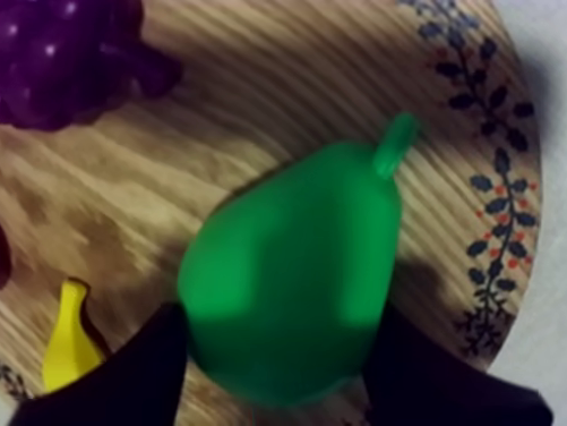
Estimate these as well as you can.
Prompt: Estimate the camera's range to point (331, 398).
A) 18.4 cm
B) 9.4 cm
C) 4.8 cm
Response: A)

Prompt: Would you say point (508, 220) sits under 5.8 cm away from the camera?
A) No
B) Yes
Response: A)

Prompt: Could you estimate how far point (234, 98) is from the camera?
A) 65.1 cm
B) 40.4 cm
C) 25.1 cm
D) 15.6 cm
Response: D)

Prompt: If I'm looking through this camera, how far away is point (335, 193)?
A) 6.5 cm
B) 22.4 cm
C) 12.0 cm
Response: C)

Prompt: What distance separates point (538, 260) from the camera?
A) 27.5 cm
B) 15.7 cm
Response: B)

